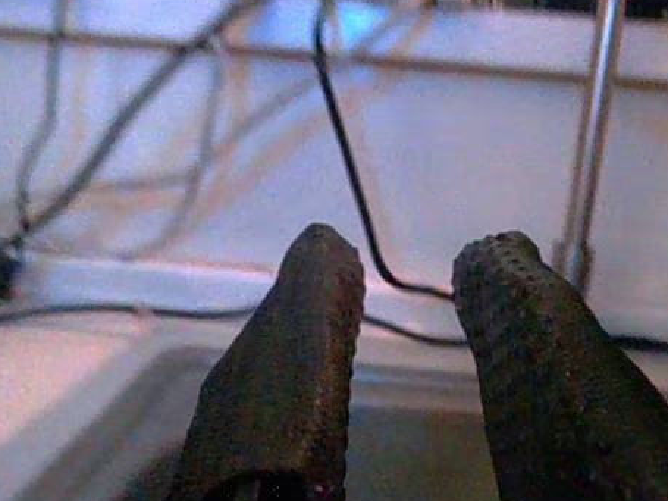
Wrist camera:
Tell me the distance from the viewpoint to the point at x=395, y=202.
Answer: The point at x=395, y=202 sits about 430 mm away.
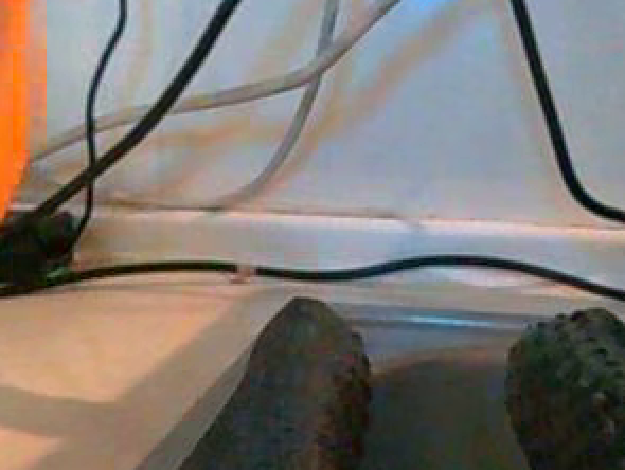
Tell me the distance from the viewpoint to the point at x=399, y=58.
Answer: The point at x=399, y=58 sits about 470 mm away.
